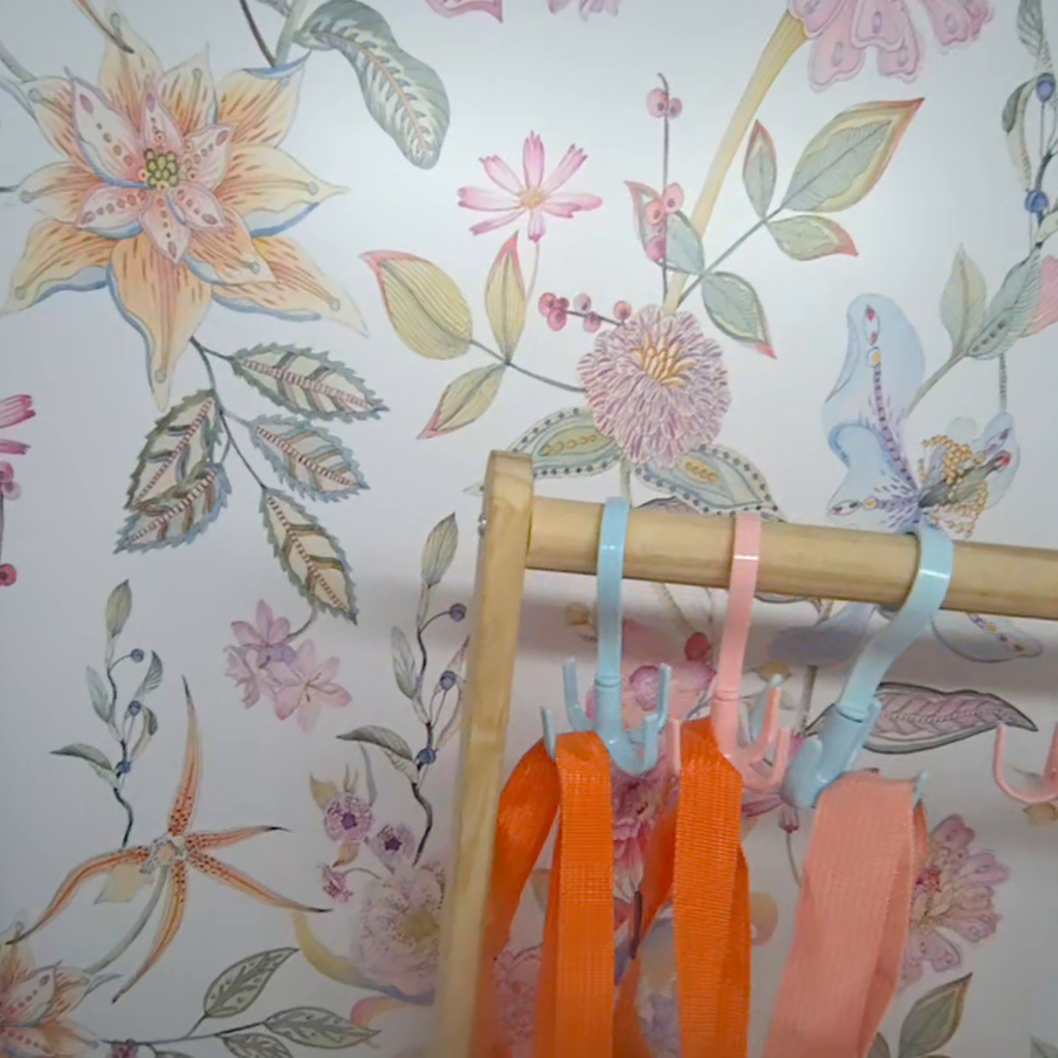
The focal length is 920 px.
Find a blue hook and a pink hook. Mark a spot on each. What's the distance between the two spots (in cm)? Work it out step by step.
Blue hook: pixel (613, 524), depth ≈ 36.5 cm
Pink hook: pixel (750, 758), depth ≈ 39.2 cm
Difference across the image ≈ 11.0 cm
Depth difference = 39.2 - 36.5 = 2.7 cm
Distance = √(difference across the image² + depth difference²) = √(11.0² + 2.7²) = 11.3 cm
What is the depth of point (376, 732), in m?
0.666
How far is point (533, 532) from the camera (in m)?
0.369
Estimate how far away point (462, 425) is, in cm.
60.9
